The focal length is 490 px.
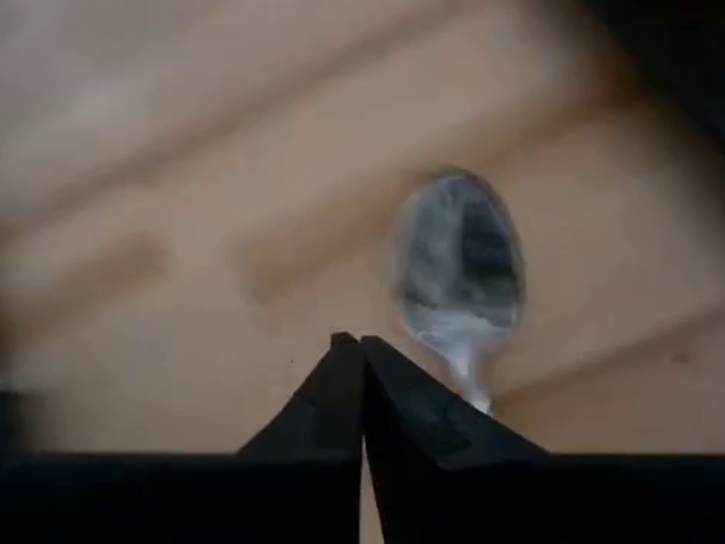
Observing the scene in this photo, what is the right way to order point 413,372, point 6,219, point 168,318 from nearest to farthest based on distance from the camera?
point 413,372, point 168,318, point 6,219

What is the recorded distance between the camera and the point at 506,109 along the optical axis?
0.601 ft

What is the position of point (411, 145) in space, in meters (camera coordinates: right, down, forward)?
(0.018, -0.048, 0.188)

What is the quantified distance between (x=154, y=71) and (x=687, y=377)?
24.1 centimetres

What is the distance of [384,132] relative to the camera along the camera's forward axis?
191 millimetres

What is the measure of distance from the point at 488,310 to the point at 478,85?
8.4 centimetres

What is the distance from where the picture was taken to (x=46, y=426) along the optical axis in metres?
0.196

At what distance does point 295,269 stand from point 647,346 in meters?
0.121

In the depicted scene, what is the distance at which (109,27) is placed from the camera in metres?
0.231

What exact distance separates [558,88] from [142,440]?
0.206 metres

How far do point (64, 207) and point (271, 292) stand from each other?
11.3 centimetres

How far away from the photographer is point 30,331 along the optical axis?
0.677ft

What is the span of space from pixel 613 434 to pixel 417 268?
0.266 ft

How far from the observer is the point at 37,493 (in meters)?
0.032

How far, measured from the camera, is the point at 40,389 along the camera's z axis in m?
0.200

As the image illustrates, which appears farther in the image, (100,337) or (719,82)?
(100,337)

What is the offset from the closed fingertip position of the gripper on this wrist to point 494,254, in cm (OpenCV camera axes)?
(4.5, -2.6, 6.3)

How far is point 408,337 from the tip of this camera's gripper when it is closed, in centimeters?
6.7

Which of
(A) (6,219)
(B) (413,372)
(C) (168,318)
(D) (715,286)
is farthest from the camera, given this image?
(A) (6,219)

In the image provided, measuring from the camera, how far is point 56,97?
0.230 metres

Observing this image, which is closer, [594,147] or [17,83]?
[594,147]

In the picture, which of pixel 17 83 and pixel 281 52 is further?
pixel 17 83

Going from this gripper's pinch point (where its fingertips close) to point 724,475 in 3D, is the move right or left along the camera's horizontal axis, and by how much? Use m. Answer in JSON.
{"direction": "right", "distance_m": 0.026}

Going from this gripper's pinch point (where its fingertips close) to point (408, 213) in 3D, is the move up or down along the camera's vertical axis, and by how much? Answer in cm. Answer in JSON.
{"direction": "up", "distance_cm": 4.1}

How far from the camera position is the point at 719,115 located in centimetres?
16.6

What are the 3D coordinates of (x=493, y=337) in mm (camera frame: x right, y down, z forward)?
(44, 22, 169)

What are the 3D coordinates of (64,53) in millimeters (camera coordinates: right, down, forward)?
(-151, -111, 235)
